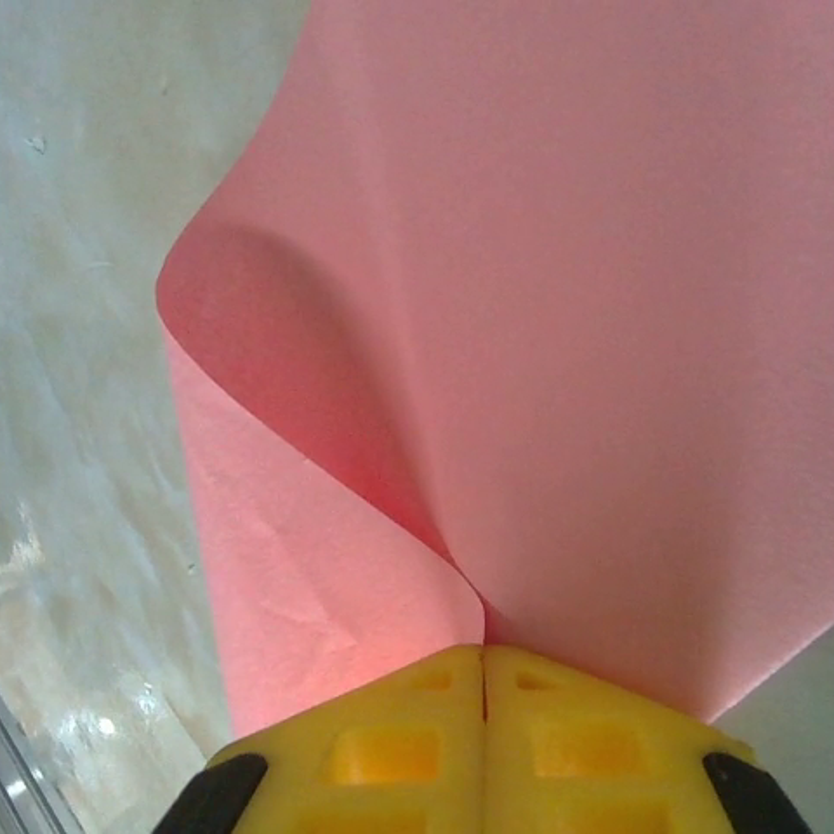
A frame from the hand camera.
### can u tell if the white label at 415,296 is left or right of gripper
The camera can't see the white label from here.

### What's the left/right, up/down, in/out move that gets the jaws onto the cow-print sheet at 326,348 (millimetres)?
I don't see a cow-print sheet.

### I need the distance from the fingertips to the sheet at 652,348. I need it in millimetres.
Measured from the fingertips, the sheet at 652,348 is 51 mm away.

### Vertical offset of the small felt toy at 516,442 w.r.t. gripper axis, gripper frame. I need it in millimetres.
I can't see the small felt toy here.

